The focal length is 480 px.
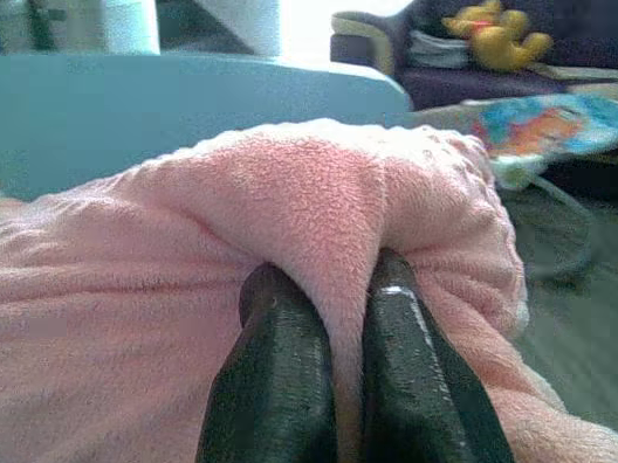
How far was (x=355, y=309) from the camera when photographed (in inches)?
2.74

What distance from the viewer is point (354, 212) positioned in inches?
3.13

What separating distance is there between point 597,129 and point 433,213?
3.803 feet

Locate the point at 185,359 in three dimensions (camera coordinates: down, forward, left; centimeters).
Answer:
(2.7, 9.8, 2.6)

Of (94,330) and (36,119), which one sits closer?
(94,330)

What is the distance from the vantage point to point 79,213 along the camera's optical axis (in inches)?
4.84

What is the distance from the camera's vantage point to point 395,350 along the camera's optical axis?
0.06 m

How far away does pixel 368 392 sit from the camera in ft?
0.21

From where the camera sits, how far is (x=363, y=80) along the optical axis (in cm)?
34.0

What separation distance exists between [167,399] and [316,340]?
44mm

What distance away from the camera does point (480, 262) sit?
12.3cm

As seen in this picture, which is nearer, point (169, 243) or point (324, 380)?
point (324, 380)

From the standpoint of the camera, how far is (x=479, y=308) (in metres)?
0.12

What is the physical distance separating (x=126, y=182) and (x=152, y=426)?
2.68 inches

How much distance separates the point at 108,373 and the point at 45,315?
21mm

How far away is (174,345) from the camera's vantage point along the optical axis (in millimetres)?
100

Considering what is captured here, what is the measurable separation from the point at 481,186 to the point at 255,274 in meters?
0.09

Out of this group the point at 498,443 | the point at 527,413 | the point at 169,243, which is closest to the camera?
the point at 498,443

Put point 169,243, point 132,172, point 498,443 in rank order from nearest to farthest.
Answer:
point 498,443 → point 169,243 → point 132,172

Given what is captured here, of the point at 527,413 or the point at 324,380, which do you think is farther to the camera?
the point at 527,413

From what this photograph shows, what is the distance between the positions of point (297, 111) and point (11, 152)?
0.26 metres

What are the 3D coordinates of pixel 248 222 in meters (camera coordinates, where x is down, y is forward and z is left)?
(-0.002, 0.088, 0.011)

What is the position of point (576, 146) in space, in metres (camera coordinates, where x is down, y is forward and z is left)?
(-0.179, 1.026, -0.564)
